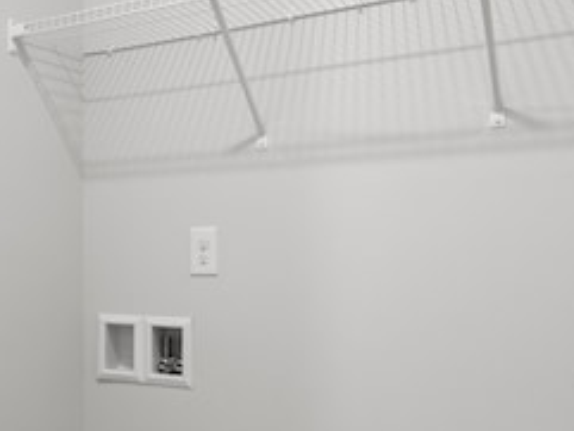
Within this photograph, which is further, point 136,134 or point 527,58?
point 136,134

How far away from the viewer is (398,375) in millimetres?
1744

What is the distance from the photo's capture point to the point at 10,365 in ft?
5.69

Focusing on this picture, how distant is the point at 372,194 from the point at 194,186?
1.46 feet

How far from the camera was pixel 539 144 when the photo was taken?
5.50 feet

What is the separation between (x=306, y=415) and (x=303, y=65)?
82 cm

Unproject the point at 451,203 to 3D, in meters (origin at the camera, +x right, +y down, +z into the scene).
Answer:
(0.33, -0.02, 1.73)

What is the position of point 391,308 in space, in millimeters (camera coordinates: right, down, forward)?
(219, 209, 1757)

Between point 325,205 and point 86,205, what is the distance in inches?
26.7

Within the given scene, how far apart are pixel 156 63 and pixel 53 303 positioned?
690 mm

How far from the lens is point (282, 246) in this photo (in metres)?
1.84

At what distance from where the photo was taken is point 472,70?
173cm

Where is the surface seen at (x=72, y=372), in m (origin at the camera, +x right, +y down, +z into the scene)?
(-0.58, 0.43, 1.97)

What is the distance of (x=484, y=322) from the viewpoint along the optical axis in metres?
1.69

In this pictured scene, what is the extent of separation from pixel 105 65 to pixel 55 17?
213 millimetres

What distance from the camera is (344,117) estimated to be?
1.81 meters

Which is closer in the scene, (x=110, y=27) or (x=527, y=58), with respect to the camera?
(x=527, y=58)

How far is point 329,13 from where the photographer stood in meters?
1.81

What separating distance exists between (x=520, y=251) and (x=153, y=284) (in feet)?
2.83

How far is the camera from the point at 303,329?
1.82 m
